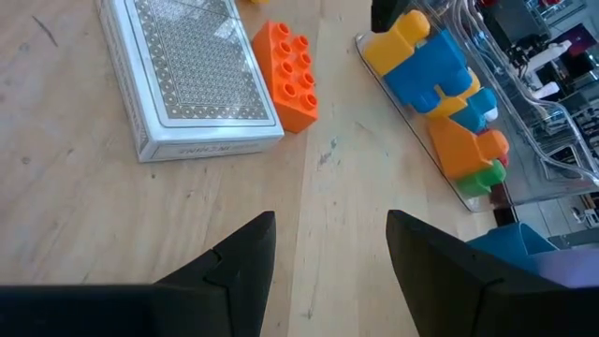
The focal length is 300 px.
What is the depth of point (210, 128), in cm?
12.7
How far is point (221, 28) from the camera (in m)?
0.156
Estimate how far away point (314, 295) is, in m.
0.150
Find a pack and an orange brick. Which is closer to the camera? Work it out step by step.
Pack: pixel (192, 80), depth ≈ 13.1 cm
Orange brick: pixel (291, 69), depth ≈ 17.4 cm
Depths: 13.1 < 17.4
Answer: pack
